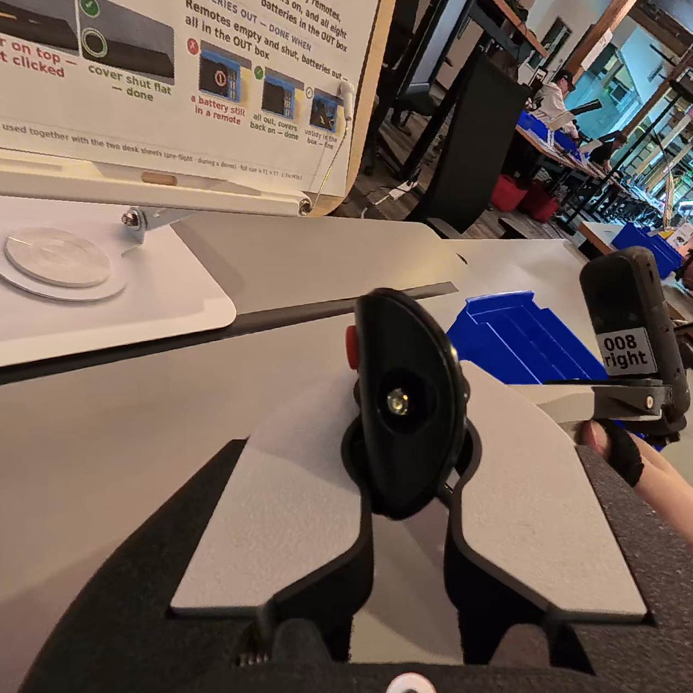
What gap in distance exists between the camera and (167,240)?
0.463 meters

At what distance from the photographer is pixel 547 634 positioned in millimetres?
54

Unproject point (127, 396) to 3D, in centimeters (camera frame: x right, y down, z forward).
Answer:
(-14.5, 3.8, 32.8)

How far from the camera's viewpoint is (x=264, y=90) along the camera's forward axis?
300mm

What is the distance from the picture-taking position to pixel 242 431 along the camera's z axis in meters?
0.348

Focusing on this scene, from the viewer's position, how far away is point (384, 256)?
0.696 m

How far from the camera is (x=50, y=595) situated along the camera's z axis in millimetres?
229

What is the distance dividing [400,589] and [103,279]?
32.7 cm

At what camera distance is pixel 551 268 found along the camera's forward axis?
132.2 cm

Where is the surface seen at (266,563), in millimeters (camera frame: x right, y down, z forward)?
(-12, 34, 68)

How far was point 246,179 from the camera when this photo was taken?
311 mm

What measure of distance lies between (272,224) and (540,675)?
0.589 metres

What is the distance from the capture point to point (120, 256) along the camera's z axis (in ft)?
1.352

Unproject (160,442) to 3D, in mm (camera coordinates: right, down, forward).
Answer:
(-120, 67, 313)
